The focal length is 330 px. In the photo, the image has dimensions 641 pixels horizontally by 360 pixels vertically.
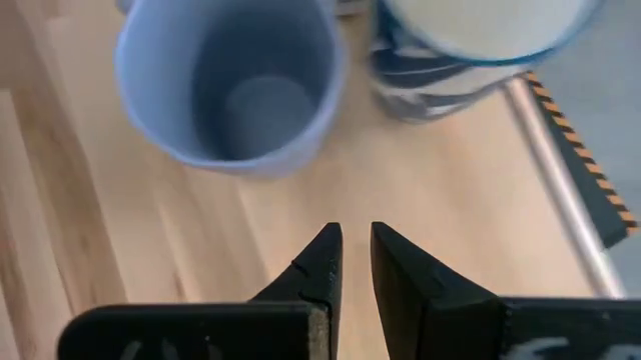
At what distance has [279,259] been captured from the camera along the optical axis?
0.696 feet

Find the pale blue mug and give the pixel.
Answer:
[235, 84]

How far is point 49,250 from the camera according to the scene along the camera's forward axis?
0.834 ft

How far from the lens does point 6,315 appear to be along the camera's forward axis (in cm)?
24.8

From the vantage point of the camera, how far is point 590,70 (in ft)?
3.860

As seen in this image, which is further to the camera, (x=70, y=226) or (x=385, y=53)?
(x=70, y=226)

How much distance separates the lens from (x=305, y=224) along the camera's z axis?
0.704 ft

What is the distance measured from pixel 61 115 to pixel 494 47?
31.8 cm

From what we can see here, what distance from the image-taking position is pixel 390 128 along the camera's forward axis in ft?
0.726

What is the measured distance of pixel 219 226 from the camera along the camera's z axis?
0.847ft

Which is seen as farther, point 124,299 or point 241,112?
point 124,299

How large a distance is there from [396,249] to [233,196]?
20.0 cm

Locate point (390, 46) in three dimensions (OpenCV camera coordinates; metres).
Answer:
(0.027, -0.057, 0.139)

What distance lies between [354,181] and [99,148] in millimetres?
211

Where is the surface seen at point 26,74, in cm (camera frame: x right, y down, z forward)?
(-25.2, -8.9, 27.0)

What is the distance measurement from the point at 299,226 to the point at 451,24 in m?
0.145

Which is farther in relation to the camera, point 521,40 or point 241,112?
point 241,112

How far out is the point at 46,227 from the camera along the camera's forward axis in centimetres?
25.6
